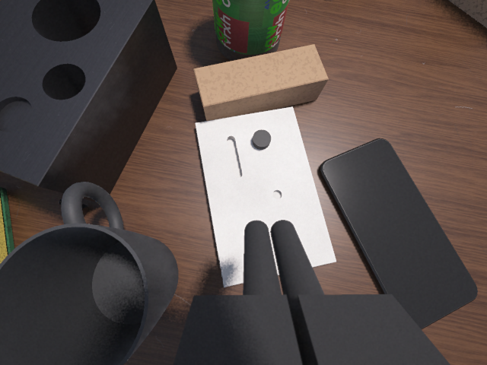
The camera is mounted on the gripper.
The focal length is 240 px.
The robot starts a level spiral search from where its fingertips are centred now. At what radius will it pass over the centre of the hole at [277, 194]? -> 4.1 cm
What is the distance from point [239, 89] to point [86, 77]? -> 11.2 cm
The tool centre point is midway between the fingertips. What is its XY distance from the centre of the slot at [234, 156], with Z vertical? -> 7.2 cm
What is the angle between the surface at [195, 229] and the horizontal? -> 0 deg
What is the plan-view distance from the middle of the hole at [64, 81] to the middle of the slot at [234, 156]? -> 11.5 cm
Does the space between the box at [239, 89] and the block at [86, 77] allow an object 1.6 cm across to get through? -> yes
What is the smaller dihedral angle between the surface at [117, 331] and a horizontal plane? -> 85 deg
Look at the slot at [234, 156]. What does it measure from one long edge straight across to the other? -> 0.8 cm
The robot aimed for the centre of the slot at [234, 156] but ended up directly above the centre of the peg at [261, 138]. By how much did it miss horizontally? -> 2.9 cm
